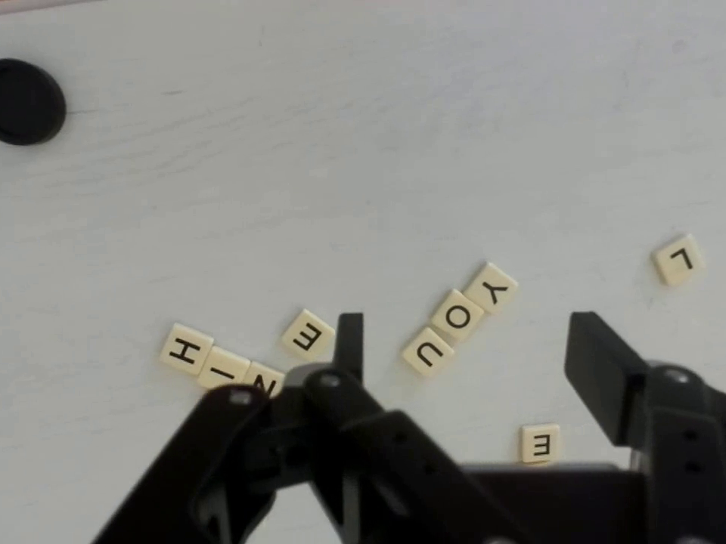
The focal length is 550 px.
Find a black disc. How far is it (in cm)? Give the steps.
Position in the image: (18, 102)
Endpoints: (18, 60), (18, 145)
Apparent size = 145 - 60 = 85 px
Real size ≈ 3.1 cm
Depth = focal length * real size / apparent size = 550 * 3.1 / 85 = 20.1 cm
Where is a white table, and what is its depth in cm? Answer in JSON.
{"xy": [366, 189], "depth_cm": 23.6}
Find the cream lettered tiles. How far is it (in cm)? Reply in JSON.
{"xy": [457, 316], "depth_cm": 25.2}
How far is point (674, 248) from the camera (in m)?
0.26
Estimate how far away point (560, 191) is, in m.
0.24
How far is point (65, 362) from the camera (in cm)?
24.2
